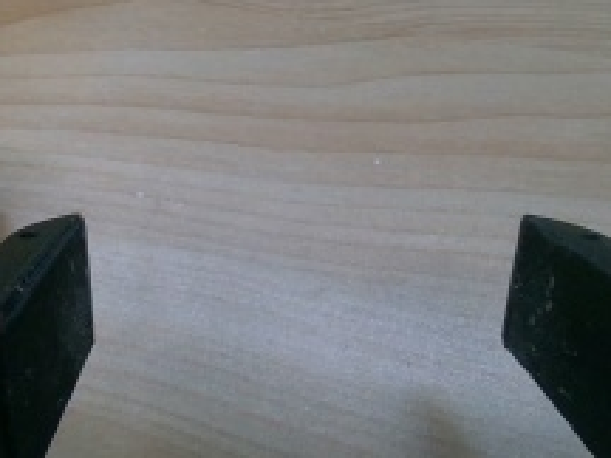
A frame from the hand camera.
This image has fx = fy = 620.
Query: distance from camera to the surface at column 207, row 329?
Result: 12.8 cm.
Query: what's the gap in depth from the surface at column 369, row 456 to the surface at column 363, row 182
Result: 3.4 cm.
Query: Estimate the camera's range to the surface at column 261, row 185.
Result: 14.9 cm.
